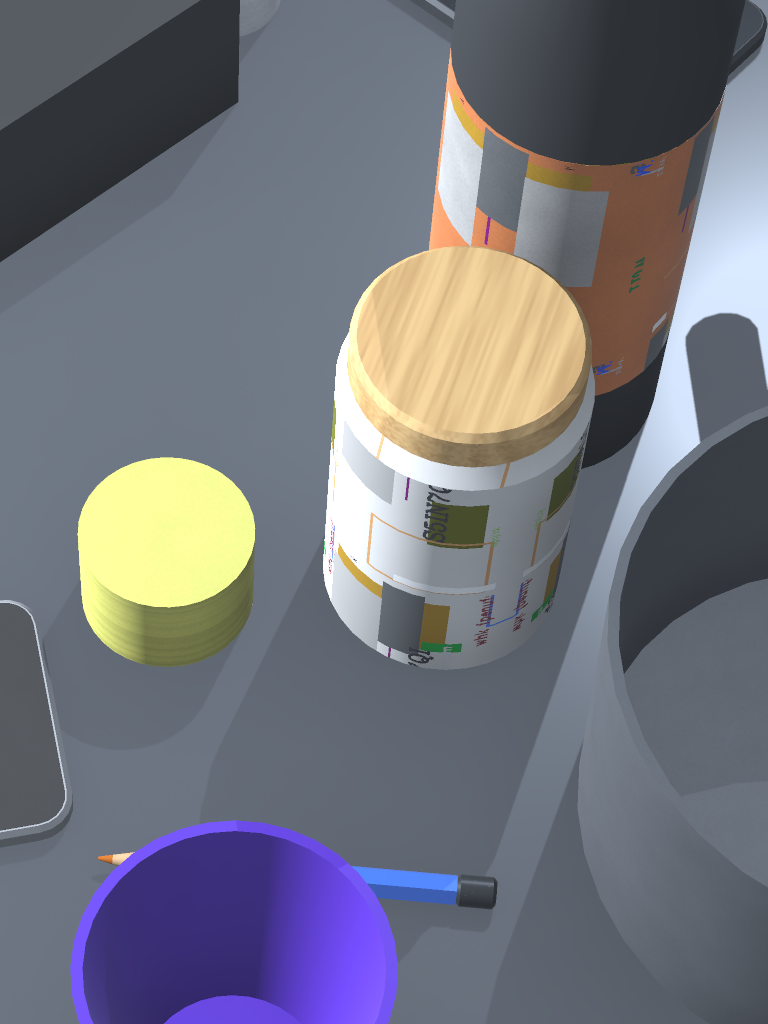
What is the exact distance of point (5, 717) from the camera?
2.746 feet

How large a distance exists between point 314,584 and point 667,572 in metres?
0.110

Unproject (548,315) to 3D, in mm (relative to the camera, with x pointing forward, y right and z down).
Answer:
(782, 44, -53)

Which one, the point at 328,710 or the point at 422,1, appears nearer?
the point at 328,710

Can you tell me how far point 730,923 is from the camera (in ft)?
2.468

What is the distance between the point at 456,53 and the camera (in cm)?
78.4

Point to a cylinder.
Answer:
(167, 561)

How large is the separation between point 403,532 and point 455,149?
107 millimetres

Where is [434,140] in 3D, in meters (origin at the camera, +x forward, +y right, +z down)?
(0.972, 0.017, -0.124)

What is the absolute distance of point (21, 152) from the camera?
90.1 centimetres

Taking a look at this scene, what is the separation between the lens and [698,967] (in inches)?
30.91

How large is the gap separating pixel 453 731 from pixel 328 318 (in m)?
0.153

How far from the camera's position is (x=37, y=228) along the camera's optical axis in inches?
36.91

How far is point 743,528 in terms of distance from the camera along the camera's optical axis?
849 millimetres

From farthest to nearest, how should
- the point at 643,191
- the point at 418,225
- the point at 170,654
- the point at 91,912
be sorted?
the point at 418,225 → the point at 170,654 → the point at 643,191 → the point at 91,912

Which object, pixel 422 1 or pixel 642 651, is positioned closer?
pixel 642 651

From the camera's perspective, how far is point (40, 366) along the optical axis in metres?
0.914

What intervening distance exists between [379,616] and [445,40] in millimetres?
247
